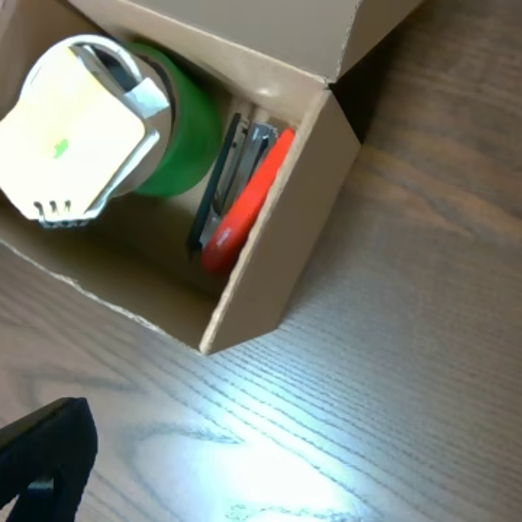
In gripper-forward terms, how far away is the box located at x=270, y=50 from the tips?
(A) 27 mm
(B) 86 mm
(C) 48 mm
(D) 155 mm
D
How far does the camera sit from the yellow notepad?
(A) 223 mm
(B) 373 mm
A
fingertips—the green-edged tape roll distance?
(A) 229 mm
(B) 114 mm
A
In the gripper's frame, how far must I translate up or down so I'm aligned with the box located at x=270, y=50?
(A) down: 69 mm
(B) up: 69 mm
B
